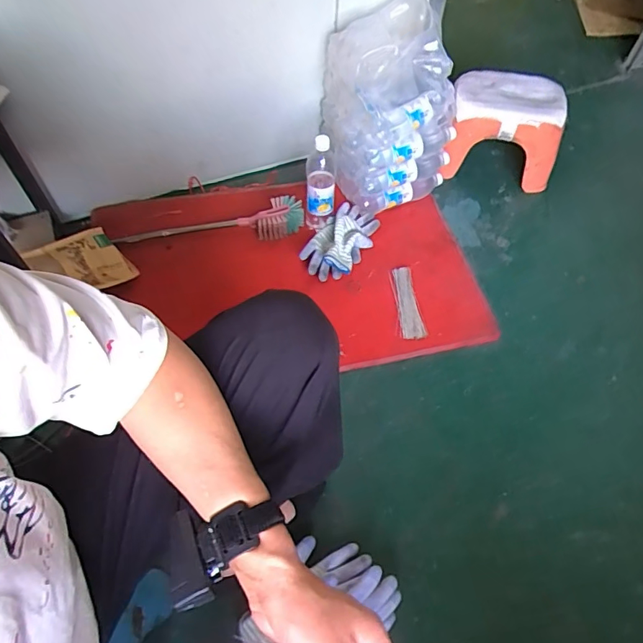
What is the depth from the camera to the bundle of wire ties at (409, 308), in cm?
103.8
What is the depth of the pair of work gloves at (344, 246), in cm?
109.7
